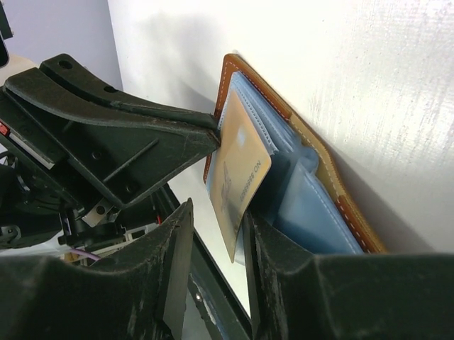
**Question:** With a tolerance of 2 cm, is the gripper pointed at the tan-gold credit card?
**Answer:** no

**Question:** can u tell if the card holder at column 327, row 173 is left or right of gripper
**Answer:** right

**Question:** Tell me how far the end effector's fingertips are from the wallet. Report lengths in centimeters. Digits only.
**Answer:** 6.2

